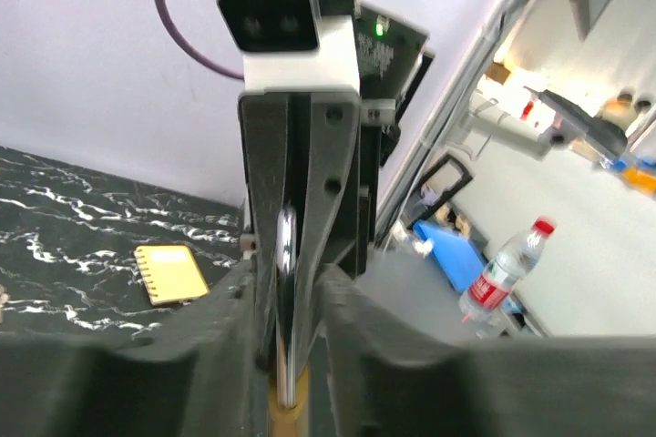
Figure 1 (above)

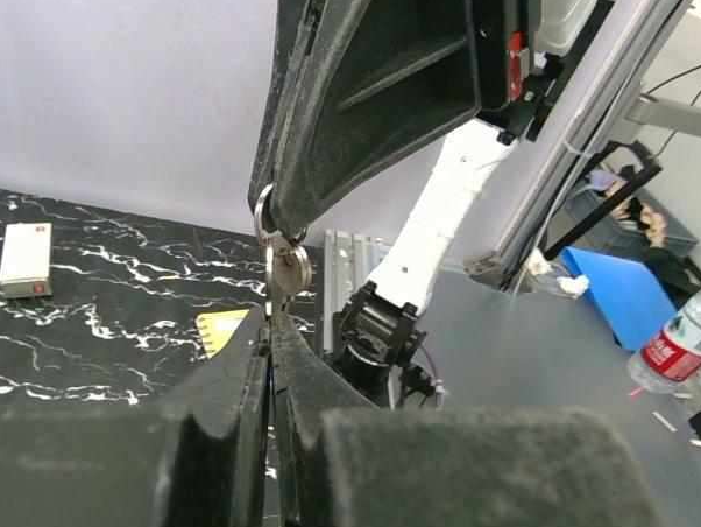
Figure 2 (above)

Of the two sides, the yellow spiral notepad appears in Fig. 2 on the left.
